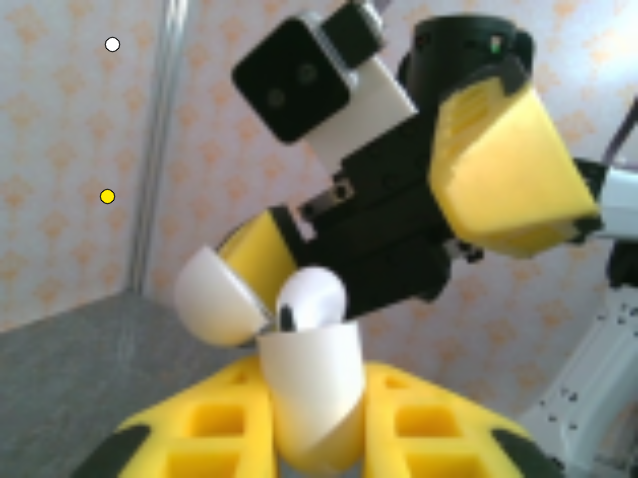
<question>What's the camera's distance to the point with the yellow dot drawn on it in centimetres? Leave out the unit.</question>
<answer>77.7</answer>
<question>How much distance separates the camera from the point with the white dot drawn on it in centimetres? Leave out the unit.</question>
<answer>68.9</answer>
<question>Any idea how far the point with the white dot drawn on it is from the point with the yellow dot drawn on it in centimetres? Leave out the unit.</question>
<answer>28.1</answer>
